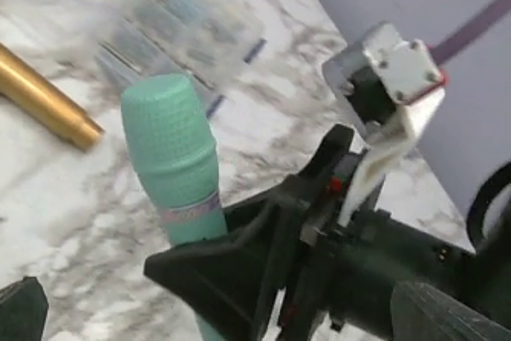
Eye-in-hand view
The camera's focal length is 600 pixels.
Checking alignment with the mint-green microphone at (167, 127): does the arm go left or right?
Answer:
left
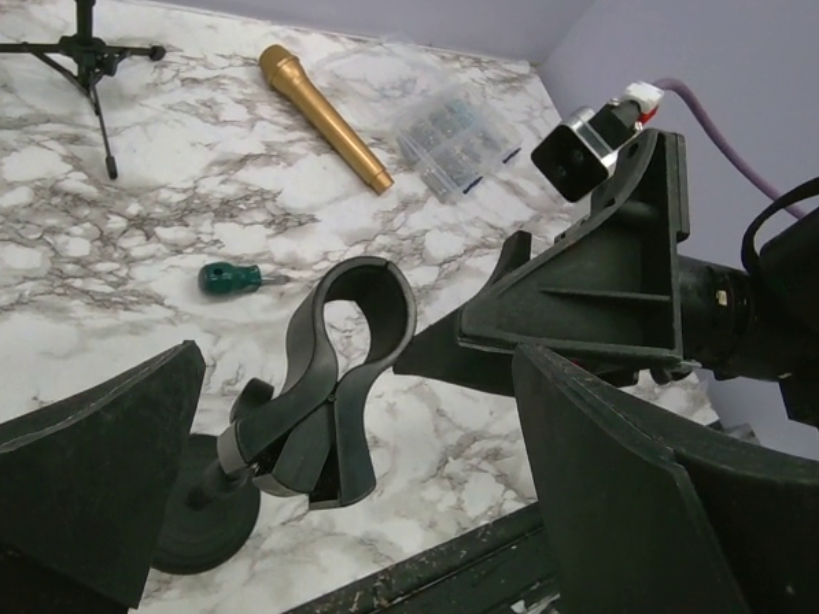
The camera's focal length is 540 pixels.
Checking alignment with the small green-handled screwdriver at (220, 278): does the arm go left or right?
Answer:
left
